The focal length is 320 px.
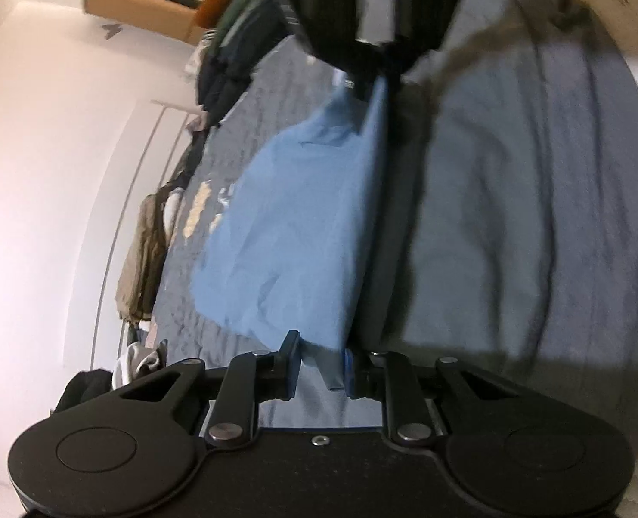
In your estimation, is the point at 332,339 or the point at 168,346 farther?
the point at 168,346

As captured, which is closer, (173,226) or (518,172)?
(518,172)

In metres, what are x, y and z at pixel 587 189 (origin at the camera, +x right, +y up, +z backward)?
(0.107, 0.028, -0.093)

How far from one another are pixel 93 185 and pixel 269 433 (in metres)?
2.026

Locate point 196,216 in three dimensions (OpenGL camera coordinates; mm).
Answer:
(-348, 121, -867)

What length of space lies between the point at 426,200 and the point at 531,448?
0.427 feet

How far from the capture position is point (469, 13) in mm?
158

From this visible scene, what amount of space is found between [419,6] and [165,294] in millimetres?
1168

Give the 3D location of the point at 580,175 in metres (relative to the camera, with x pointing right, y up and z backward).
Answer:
(0.107, 0.034, -0.096)

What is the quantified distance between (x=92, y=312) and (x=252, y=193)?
1741mm

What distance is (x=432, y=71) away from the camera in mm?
178

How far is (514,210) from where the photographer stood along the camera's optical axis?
0.379ft

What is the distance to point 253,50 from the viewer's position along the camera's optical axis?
2.187 feet

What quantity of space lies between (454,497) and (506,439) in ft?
0.060

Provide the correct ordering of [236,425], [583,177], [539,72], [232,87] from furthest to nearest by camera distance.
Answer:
[232,87] → [539,72] → [583,177] → [236,425]

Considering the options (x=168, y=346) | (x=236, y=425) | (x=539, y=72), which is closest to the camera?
(x=236, y=425)

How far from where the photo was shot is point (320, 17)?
11.2cm

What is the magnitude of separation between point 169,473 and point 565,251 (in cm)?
13.9

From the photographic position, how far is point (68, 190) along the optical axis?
1443mm

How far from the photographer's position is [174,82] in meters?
1.787

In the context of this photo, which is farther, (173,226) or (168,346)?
(173,226)

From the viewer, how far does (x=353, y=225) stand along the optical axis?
15.6cm

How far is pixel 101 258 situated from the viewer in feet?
4.995
